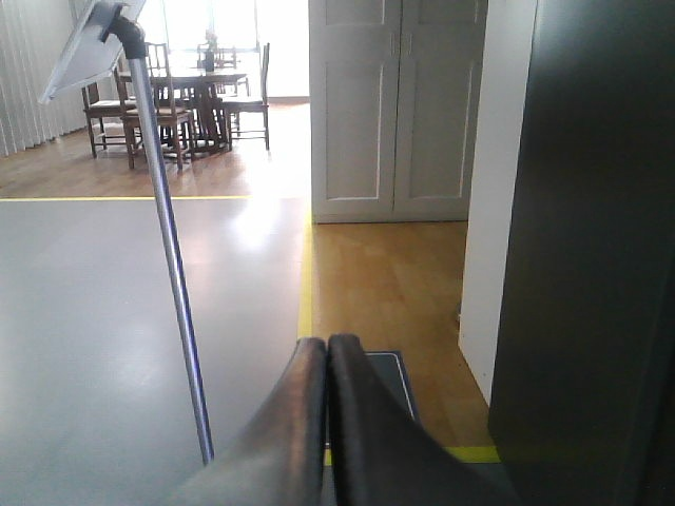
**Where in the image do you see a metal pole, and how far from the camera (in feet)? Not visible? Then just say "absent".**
x=174, y=285, 2.9 feet

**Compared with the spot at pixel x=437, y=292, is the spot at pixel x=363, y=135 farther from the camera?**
Yes

